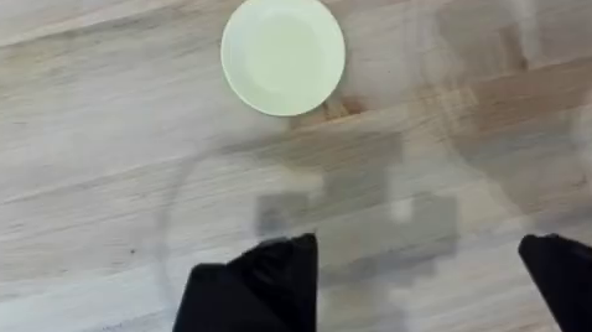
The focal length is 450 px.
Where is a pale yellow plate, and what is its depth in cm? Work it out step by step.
Pixel: (284, 51)
Endpoints: (221, 53), (346, 53)
Size in the image = 346 − 221 = 125 px
Physical size ≈ 11.7 cm
Depth = focal length × physical size ÷ size in the image = 450 × 11.7 ÷ 125 = 42.1 cm
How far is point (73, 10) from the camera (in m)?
0.415
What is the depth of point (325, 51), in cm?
42.2
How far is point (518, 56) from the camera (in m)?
0.437
